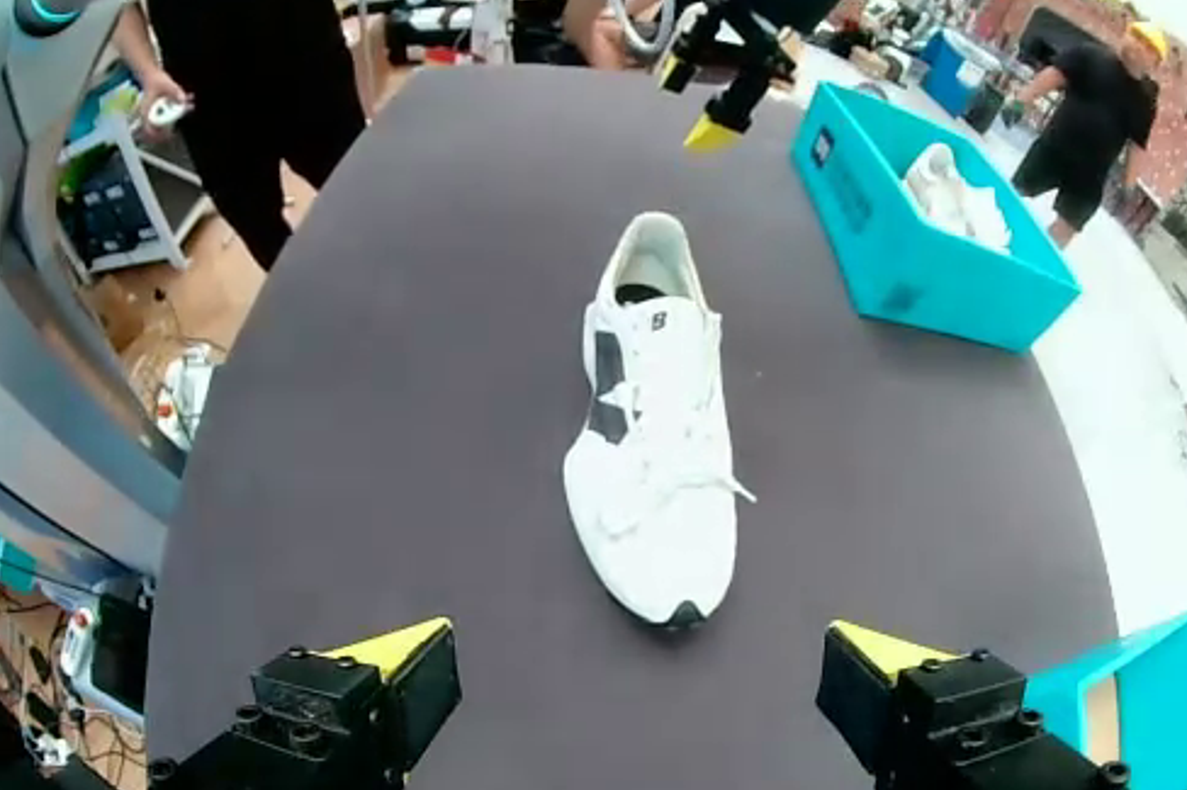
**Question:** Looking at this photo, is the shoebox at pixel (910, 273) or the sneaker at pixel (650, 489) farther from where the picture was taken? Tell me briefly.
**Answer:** The shoebox, I'd say.

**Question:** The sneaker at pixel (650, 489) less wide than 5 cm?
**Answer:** No

